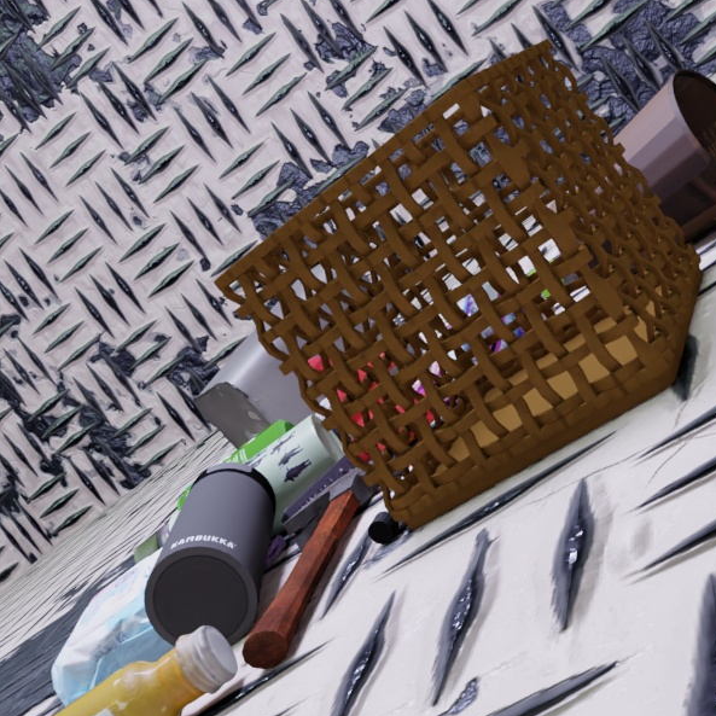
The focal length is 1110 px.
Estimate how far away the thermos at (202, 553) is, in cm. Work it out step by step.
Edges: (223, 463), (190, 633)
Actual size parallel to the image plane ≈ 14.3 cm
Size in pixels = √((223 − 190)² + (633 − 463)²) = 173 px
Distance = focal length × actual size / size in pixels = 1110 × 14.3 / 173 = 91.8 cm
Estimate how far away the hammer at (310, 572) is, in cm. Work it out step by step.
Edges: (363, 479), (251, 665)
Actual size parallel to the image plane ≈ 16.2 cm
Size in pixels = √((363 − 251)² + (665 − 479)²) = 217 px
Distance = focal length × actual size / size in pixels = 1110 × 16.2 / 217 = 82.9 cm
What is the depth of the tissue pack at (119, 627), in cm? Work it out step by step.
Edges: (157, 551), (63, 704)
Actual size parallel to the image plane ≈ 15.1 cm
Size in pixels = √((157 − 63)² + (704 − 551)²) = 180 px
Distance = focal length × actual size / size in pixels = 1110 × 15.1 / 180 = 93.1 cm
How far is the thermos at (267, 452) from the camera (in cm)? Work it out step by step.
Edges: (138, 561), (319, 418)
Actual size parallel to the image plane ≈ 22.7 cm
Size in pixels = √((319 − 138)² + (561 − 418)²) = 231 px
Distance = focal length × actual size / size in pixels = 1110 × 22.7 / 231 = 109.1 cm
